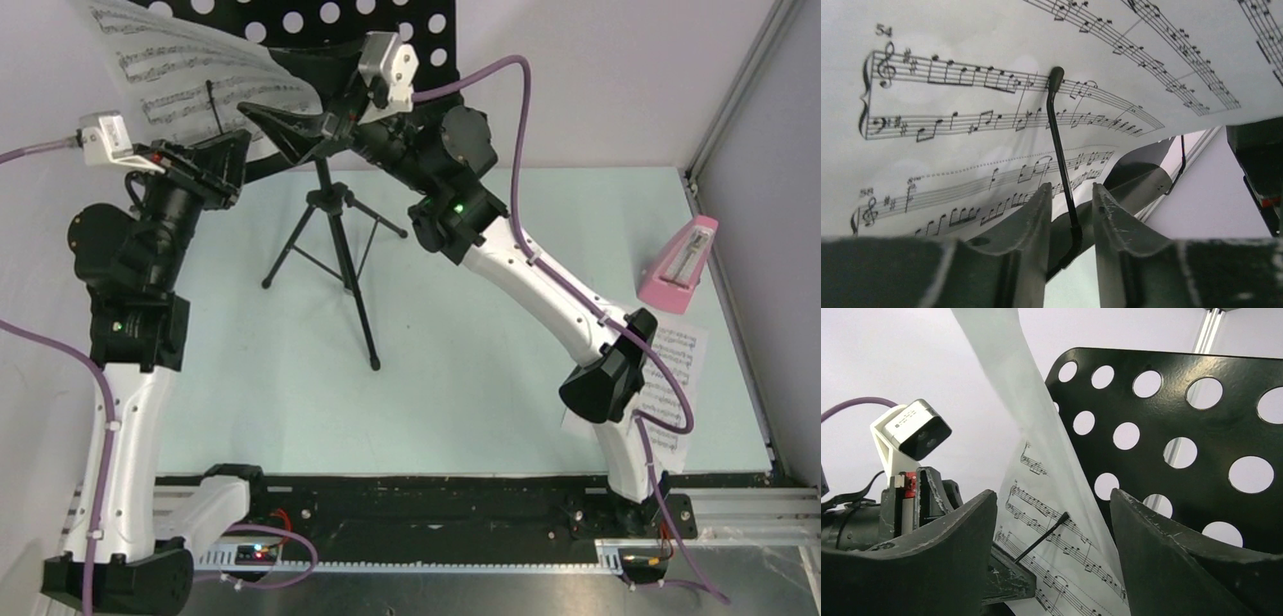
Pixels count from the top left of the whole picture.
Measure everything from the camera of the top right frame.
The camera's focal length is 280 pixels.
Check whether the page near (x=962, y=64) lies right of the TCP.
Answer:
No
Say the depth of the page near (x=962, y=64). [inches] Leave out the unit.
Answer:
3.2
